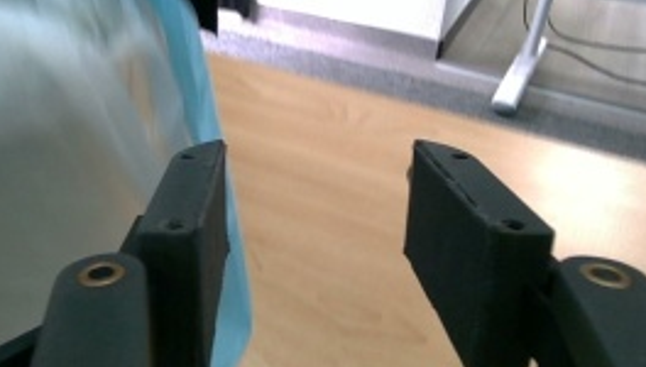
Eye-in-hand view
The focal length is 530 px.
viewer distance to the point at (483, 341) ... 8.1 centimetres.
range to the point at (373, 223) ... 34.9 centimetres.
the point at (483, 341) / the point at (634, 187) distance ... 36.2 centimetres.
